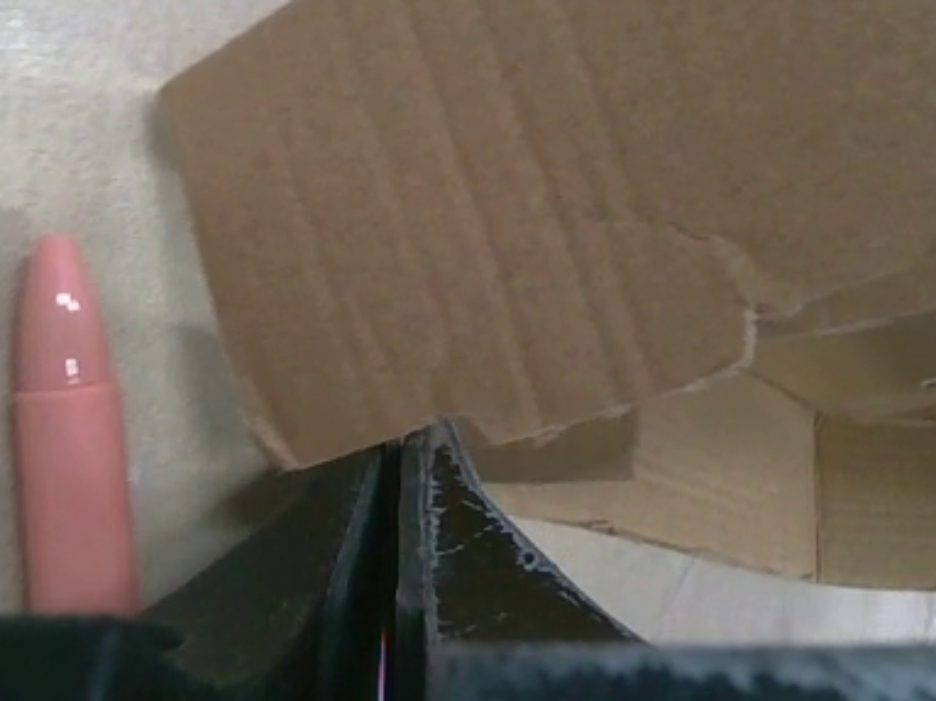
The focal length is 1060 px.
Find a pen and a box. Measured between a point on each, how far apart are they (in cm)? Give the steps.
Pen: at (67, 389), depth ≈ 11.3 cm
Box: at (656, 194), depth ≈ 9.4 cm
Difference across the image ≈ 6.3 cm
Depth difference = 11.3 - 9.4 = 1.9 cm
Total distance = √(difference across the image² + depth difference²) = √(6.3² + 1.9²) = 6.6 cm
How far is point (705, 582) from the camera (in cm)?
24.0
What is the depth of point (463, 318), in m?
0.107
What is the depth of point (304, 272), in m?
0.120
